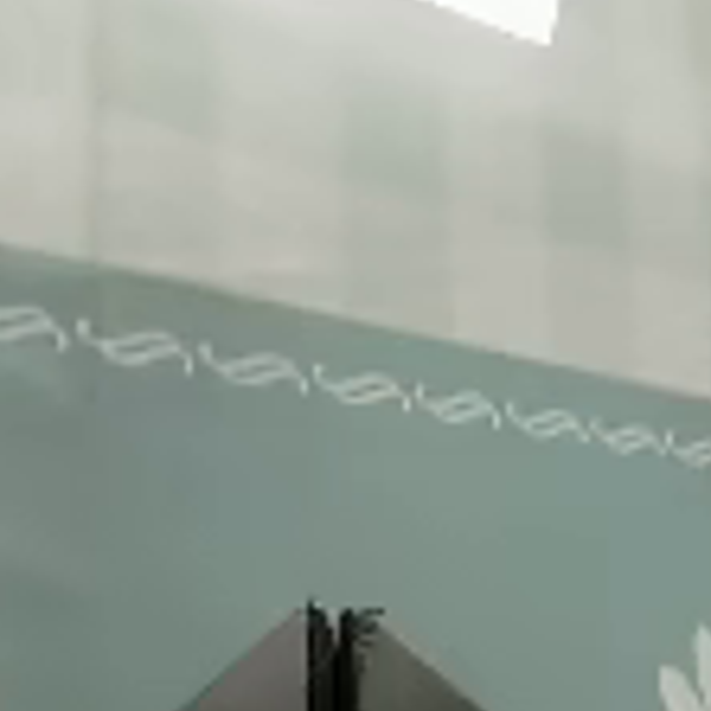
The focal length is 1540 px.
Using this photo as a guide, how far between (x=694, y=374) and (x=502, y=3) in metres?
0.134

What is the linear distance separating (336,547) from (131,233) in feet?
0.314

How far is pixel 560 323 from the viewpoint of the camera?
470mm

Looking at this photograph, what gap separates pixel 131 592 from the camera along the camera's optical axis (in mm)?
357

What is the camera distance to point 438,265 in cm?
44.5

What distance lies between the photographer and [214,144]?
405 mm

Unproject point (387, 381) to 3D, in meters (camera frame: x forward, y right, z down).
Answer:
(0.422, 0.009, 0.007)

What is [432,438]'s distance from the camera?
427 millimetres

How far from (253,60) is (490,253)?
92 millimetres

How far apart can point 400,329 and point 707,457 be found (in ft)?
0.419

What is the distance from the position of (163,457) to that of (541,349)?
13.9cm

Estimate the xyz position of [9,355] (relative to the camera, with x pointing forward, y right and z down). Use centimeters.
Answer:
(35.4, -7.9, 0.0)

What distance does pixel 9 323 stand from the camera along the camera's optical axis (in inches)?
14.02

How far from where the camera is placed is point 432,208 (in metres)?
0.449

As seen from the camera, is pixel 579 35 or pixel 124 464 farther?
pixel 579 35

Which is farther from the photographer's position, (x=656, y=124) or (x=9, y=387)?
(x=656, y=124)

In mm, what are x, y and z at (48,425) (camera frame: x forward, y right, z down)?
(355, -71, 16)

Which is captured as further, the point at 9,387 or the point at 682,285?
the point at 682,285

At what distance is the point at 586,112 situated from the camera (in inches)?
19.72

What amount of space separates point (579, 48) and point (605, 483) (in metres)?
0.145

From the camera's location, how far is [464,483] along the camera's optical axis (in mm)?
430
